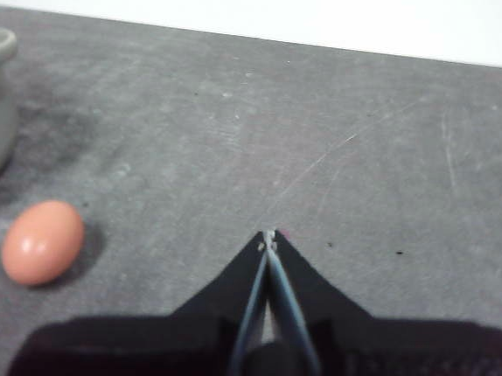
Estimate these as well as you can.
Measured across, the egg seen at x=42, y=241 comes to 4.5 cm.
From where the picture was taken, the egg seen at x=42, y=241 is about 23.8 cm away.
